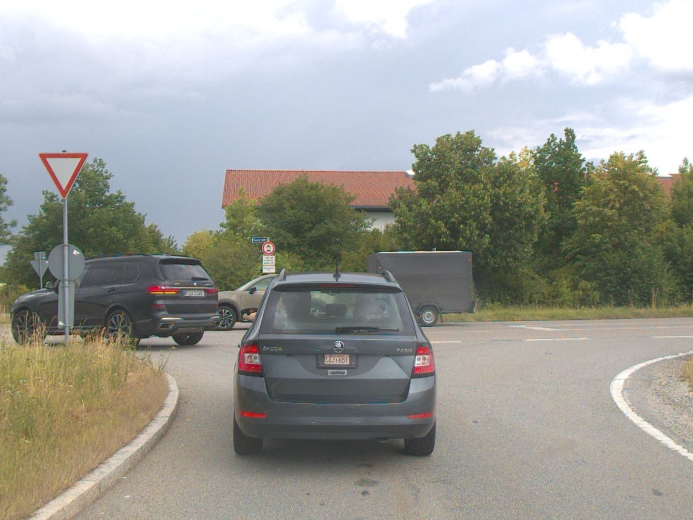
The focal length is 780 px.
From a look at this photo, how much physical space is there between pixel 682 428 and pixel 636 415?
57 centimetres

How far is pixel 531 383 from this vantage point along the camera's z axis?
10422 millimetres

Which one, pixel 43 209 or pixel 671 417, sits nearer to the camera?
pixel 671 417

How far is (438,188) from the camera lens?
36.7 metres

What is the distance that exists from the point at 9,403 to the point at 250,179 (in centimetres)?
5401

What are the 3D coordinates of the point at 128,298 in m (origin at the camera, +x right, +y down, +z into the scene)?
(-4.16, 0.69, 14.98)

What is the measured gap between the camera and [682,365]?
12.1 meters

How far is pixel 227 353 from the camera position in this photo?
14.8 metres

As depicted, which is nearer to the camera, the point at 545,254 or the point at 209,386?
the point at 209,386

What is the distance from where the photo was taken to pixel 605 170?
1549 inches

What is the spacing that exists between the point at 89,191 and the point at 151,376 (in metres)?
43.4

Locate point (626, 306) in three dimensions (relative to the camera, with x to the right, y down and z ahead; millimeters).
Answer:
(10940, 1723, 30291)

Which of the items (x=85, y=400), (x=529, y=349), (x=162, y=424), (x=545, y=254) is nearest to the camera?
(x=162, y=424)

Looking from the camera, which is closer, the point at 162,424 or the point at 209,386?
the point at 162,424

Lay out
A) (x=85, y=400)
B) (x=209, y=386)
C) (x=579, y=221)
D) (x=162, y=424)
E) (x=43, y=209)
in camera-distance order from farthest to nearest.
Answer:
(x=43, y=209) → (x=579, y=221) → (x=209, y=386) → (x=85, y=400) → (x=162, y=424)

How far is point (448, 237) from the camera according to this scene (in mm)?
35484

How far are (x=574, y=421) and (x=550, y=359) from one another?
17.4 ft

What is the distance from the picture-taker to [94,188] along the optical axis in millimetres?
50114

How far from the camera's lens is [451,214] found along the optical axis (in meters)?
35.7

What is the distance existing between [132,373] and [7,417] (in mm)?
2455

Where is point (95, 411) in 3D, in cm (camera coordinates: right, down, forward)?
(-239, 137, 748)

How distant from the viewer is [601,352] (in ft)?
45.5

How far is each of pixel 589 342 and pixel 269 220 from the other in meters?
29.2
